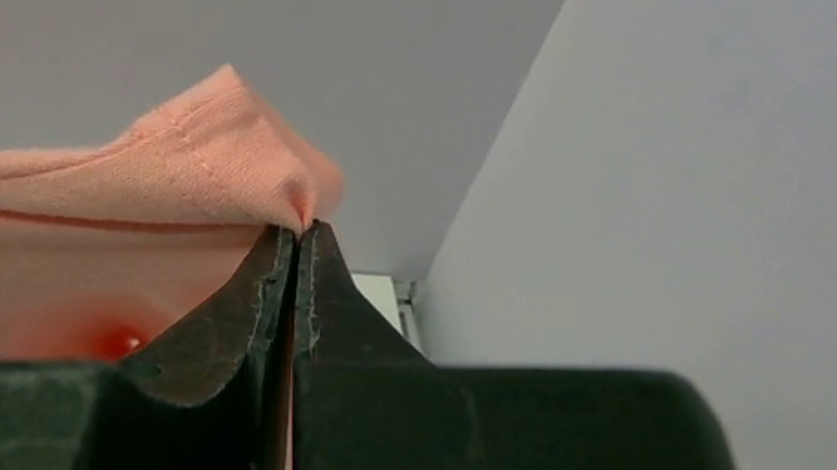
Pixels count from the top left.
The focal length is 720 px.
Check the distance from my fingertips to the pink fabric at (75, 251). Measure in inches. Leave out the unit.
2.0

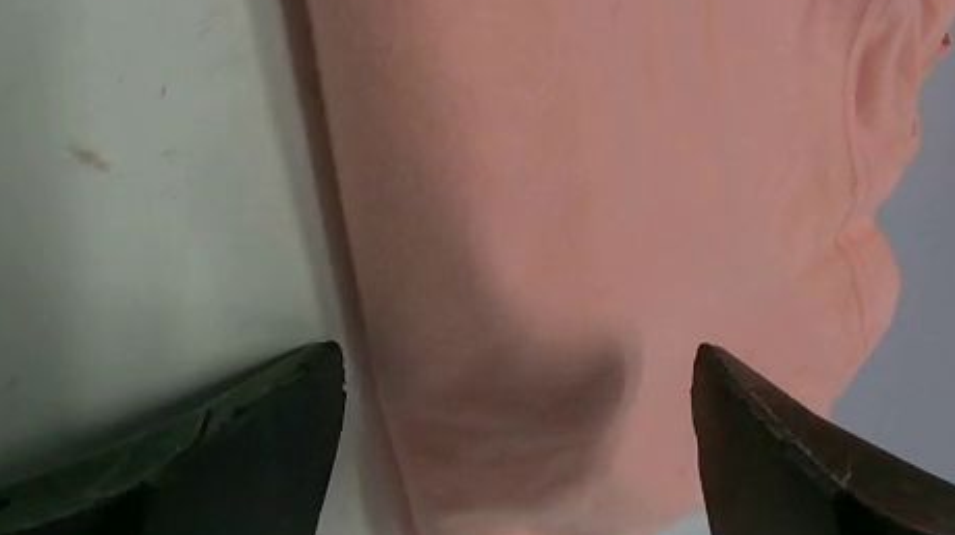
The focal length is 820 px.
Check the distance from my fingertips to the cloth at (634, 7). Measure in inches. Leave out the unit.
2.7

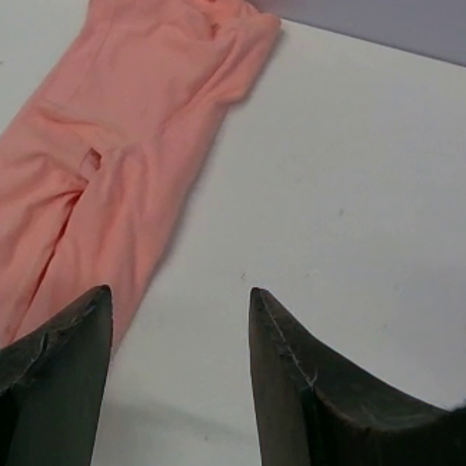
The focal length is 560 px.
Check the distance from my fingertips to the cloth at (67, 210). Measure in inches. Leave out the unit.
16.4

